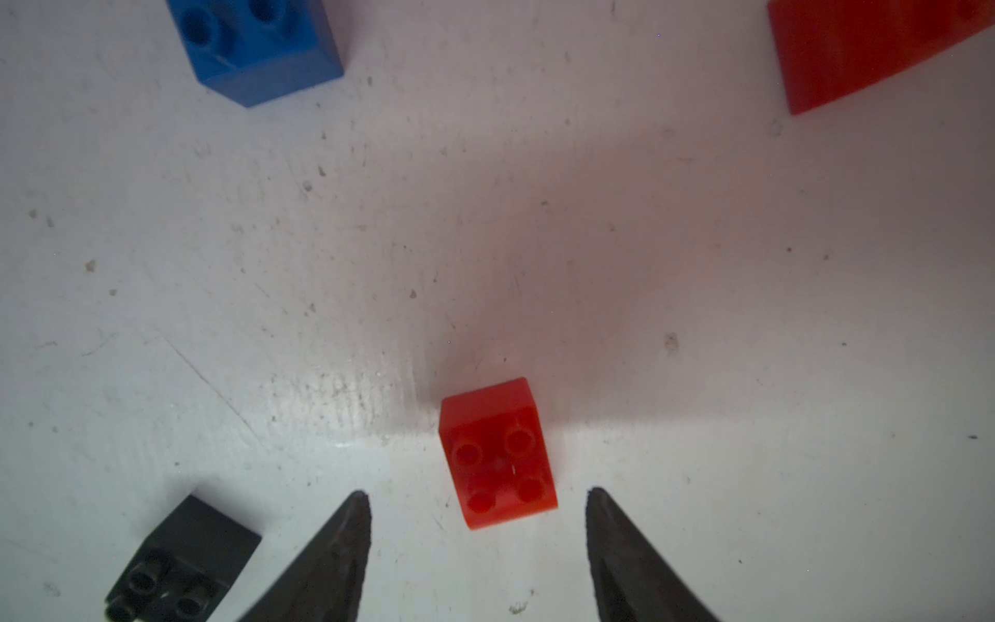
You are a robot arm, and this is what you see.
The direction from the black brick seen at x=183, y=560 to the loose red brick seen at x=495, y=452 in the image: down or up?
Up
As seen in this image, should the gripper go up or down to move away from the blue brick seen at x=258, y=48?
Down
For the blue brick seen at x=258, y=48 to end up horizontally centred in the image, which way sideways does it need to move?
Right
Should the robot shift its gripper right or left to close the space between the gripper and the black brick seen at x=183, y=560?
Left
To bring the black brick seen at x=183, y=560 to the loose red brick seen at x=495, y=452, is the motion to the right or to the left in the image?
Right
